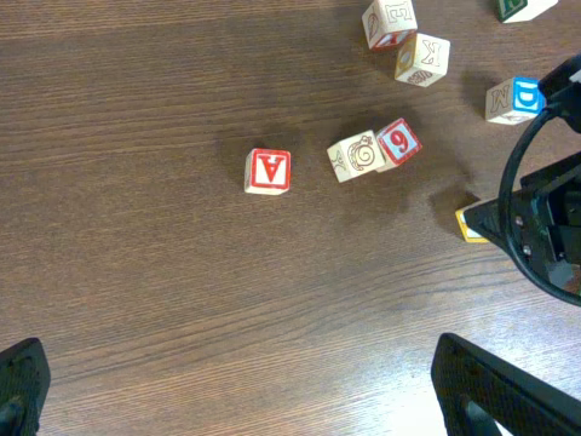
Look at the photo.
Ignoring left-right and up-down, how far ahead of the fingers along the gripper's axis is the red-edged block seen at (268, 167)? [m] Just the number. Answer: 0.21
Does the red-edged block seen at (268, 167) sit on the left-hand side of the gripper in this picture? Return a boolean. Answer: false
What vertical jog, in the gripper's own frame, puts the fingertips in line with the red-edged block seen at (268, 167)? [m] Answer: down by 0.02
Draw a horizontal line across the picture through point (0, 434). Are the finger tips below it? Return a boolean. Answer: false
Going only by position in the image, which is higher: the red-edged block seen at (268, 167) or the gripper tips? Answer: the red-edged block seen at (268, 167)
